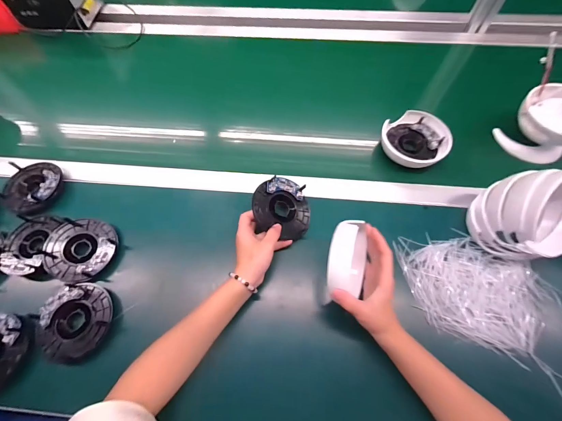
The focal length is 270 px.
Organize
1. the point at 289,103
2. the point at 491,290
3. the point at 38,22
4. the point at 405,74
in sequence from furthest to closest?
the point at 289,103 > the point at 405,74 > the point at 38,22 > the point at 491,290

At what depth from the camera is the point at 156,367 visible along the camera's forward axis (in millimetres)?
326

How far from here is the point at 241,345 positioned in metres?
0.38

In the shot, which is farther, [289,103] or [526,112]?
[289,103]

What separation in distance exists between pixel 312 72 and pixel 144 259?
0.90 meters

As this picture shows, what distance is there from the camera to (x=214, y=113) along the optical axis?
43.74 inches

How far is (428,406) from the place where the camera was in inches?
12.90

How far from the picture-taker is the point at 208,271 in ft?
1.86

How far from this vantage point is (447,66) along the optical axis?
0.77 meters

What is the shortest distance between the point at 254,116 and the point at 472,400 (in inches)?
42.77

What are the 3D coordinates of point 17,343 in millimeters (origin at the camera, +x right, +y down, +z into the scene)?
(-365, 184, 377)

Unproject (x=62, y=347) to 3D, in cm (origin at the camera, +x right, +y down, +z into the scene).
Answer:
(-30.4, 19.1, 37.8)

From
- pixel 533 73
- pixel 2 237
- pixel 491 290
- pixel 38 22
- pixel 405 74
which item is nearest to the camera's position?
pixel 491 290

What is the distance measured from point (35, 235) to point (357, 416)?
0.56 m

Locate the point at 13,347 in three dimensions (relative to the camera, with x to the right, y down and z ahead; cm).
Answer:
(-36.9, 18.9, 37.4)

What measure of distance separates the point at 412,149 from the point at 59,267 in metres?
0.64

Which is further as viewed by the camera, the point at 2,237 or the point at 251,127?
the point at 251,127

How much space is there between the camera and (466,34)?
66.8 centimetres

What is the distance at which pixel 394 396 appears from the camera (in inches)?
13.44

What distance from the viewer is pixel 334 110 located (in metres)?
1.08

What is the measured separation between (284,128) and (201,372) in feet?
3.26

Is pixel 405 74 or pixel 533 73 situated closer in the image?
pixel 533 73

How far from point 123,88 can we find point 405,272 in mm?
989
